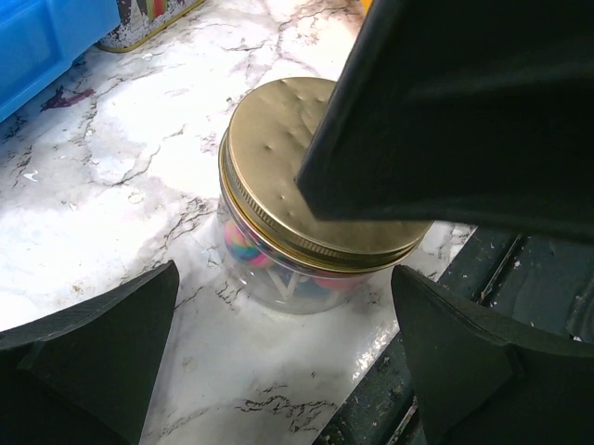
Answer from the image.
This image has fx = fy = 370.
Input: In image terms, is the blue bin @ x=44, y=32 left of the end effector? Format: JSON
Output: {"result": true}
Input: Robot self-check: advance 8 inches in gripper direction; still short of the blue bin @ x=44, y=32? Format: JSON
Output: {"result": false}
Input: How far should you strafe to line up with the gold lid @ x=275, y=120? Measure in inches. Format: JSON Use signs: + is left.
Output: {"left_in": 0.1}
